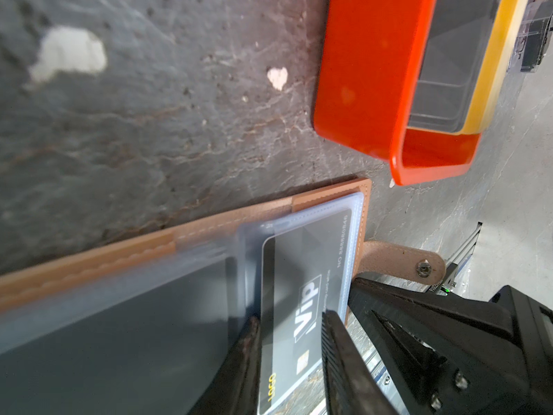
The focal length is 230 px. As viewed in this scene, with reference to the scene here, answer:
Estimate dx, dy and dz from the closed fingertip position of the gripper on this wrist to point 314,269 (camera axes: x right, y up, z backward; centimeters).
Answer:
(1.1, 2.0, -1.1)

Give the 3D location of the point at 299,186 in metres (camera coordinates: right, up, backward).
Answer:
(0.010, 0.009, -0.098)

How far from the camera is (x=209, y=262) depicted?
0.237 ft

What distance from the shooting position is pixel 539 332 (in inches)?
4.22

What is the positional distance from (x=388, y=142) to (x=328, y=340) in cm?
6.8

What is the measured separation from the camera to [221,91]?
6.7 cm

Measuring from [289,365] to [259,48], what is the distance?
0.126 metres

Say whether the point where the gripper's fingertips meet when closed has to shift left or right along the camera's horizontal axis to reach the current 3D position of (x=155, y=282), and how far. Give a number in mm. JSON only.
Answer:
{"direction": "left", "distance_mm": 37}

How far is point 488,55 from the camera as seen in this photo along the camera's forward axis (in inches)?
3.39

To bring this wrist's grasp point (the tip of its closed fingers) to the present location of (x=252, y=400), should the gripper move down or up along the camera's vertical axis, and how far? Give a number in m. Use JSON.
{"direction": "down", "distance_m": 0.019}

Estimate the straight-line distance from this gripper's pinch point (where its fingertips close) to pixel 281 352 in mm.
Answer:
19

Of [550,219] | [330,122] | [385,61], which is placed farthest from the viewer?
[550,219]

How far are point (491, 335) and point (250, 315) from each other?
113 millimetres

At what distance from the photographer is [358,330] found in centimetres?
18.9

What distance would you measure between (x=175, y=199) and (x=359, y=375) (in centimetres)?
6.9

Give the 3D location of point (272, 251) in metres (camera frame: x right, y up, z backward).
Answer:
(-0.001, -0.015, -0.087)

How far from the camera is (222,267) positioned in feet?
0.252

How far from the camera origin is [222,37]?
0.063 metres

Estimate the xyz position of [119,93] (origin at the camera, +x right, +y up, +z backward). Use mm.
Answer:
(-35, 24, -54)

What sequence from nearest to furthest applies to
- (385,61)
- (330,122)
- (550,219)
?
(385,61) → (330,122) → (550,219)

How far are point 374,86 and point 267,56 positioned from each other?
35mm

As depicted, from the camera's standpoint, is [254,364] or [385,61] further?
[254,364]

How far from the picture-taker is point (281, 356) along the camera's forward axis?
0.109m

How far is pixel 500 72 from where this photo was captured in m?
0.095

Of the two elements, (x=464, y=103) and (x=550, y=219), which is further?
(x=550, y=219)

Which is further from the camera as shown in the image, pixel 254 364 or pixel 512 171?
pixel 512 171
